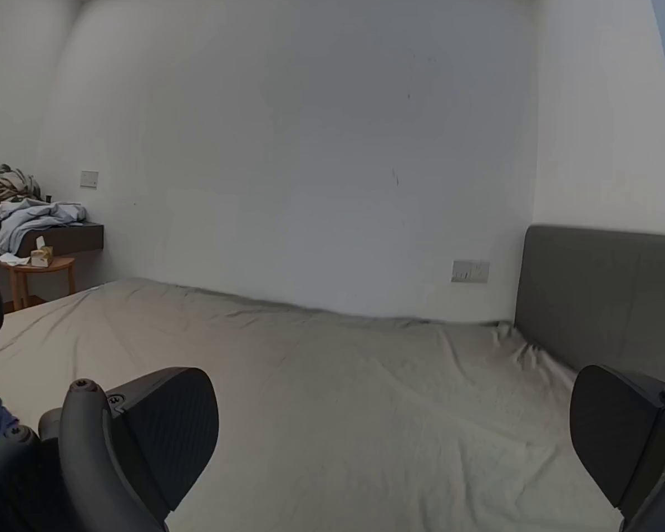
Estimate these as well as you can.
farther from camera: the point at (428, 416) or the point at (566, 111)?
The point at (566, 111).
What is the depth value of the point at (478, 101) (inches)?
About 48.2 inches.
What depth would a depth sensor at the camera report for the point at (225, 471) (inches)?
Looks like 20.0 inches.
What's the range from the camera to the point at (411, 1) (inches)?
Close to 46.4 inches.
